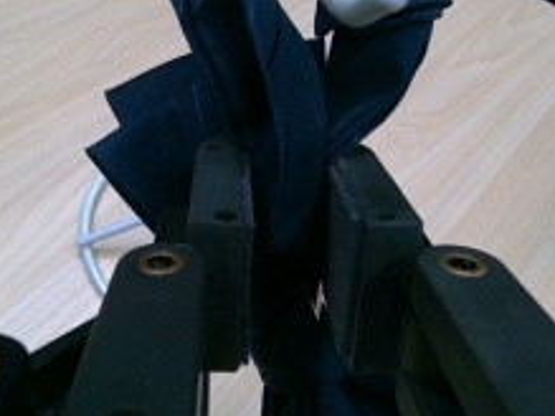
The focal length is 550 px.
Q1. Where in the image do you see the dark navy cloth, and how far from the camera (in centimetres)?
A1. (272, 92), 10 cm

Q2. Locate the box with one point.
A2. I'd need a view that shows the box, and this one doesn't.

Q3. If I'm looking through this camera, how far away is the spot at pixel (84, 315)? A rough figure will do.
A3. The spot at pixel (84, 315) is at a depth of 26 cm.

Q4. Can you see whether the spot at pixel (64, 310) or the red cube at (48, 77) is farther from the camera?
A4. I don't see any red cube in this image.

